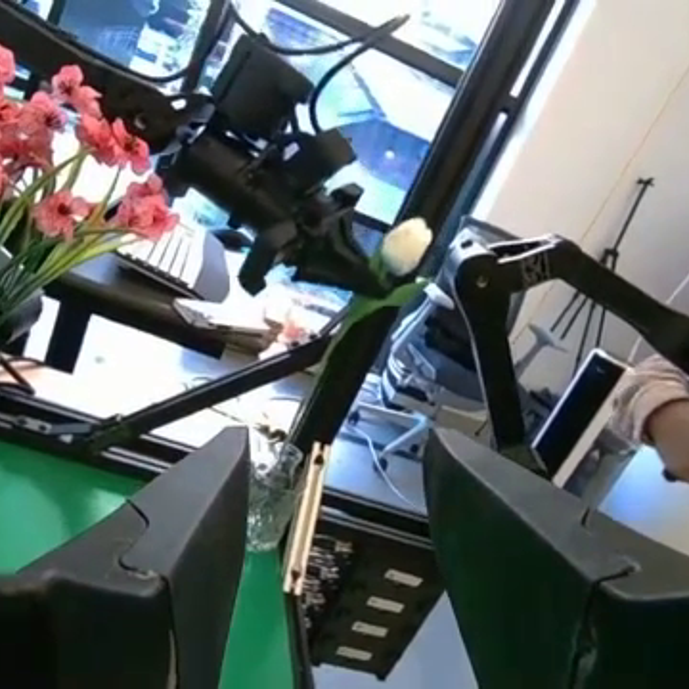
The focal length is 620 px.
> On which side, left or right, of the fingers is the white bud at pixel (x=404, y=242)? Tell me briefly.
Should be right.
